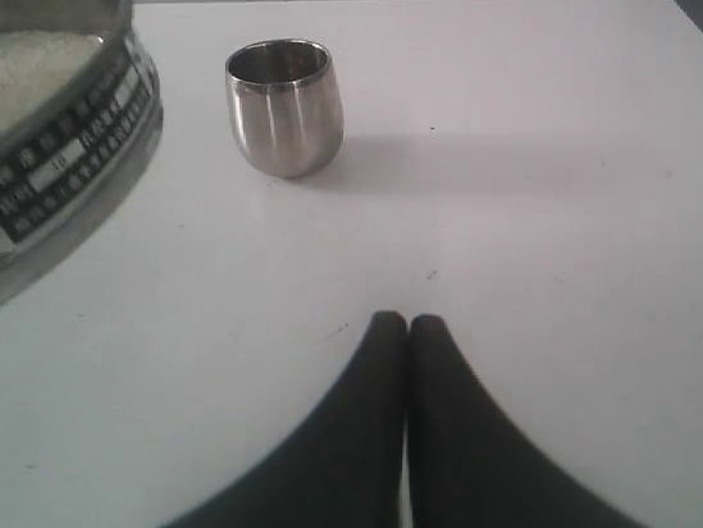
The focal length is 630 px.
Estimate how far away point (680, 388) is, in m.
0.29
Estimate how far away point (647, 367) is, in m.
0.30
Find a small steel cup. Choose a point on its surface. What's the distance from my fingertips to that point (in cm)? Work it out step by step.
Where the fingertips would meet: pixel (405, 361), depth ≈ 12.0 cm
Small steel cup: pixel (283, 89), depth ≈ 38.7 cm
Forward = object depth - fingertip depth = 38.7 - 12.0 = 26.7 cm
Right of the fingertips ≈ -7.6 cm
Down from the fingertips ≈ -9.6 cm
Total distance = √(forward² + right² + down²) = √(26.7² + (-7.6)² + (-9.6)²) = 29.4 cm
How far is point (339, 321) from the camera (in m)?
0.33
